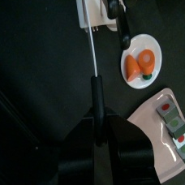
> Please tell me the depth of the white plate located at (138, 47) as seen from the camera. Round it.
Depth: 11 in.
> Please tell me the depth of the pink tray located at (157, 130) as seen from the camera. Round it.
Depth: 14 in.
> What's the white plate located at (138, 47)'s width? Round it.
I'd say 4 in.
